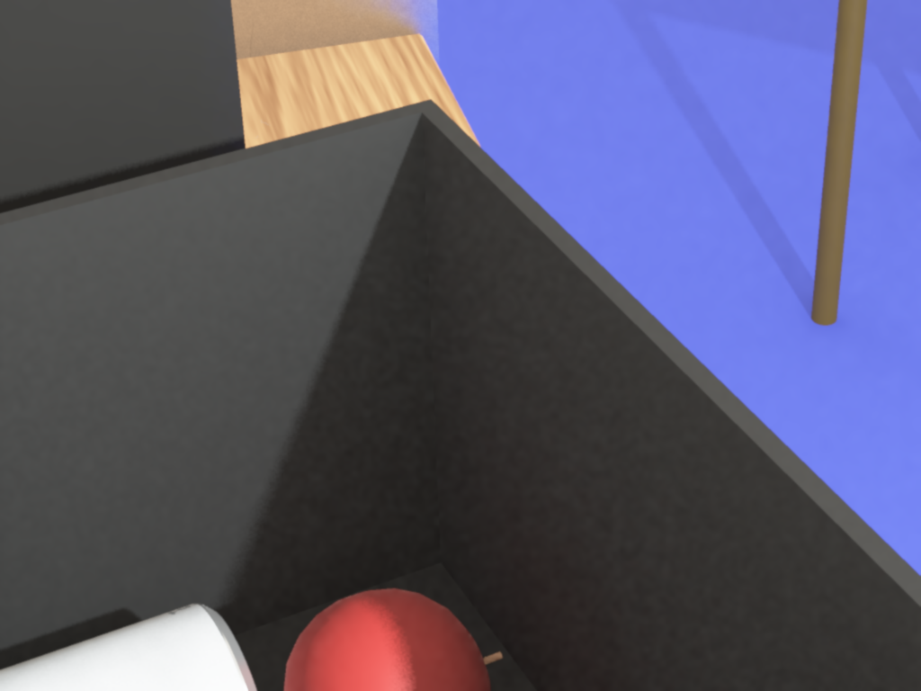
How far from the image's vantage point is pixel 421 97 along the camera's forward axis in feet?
4.002

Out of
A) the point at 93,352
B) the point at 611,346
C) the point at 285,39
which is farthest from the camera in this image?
the point at 285,39

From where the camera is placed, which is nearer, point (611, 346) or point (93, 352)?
point (611, 346)

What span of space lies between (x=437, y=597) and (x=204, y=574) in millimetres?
101

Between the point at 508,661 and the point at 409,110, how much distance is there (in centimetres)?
22.8

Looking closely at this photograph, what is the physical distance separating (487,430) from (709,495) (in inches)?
6.68

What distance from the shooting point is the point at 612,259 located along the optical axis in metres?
2.379

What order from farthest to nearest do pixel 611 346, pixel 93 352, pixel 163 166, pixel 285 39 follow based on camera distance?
pixel 285 39 > pixel 163 166 > pixel 93 352 > pixel 611 346

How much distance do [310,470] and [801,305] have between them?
1.537 m

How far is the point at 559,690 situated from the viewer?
799 millimetres

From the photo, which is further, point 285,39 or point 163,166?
point 285,39

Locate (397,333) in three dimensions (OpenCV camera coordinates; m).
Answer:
(-0.024, -0.005, 0.808)

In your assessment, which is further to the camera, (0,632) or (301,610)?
(301,610)

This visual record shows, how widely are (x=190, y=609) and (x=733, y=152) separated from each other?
188.4cm

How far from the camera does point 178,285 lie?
74.9cm

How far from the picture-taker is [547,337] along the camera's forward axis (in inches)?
28.06

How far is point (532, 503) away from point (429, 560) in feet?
0.402

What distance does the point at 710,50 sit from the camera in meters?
2.781

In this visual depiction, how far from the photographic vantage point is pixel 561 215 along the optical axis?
8.065ft

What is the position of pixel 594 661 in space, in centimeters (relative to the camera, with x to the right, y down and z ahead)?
(4.8, 11.5, 75.8)

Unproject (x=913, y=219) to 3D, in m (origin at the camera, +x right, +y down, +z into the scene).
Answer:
(0.526, -0.147, 2.432)

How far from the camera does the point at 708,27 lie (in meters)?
2.836

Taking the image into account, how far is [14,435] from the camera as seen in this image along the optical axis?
0.751 meters
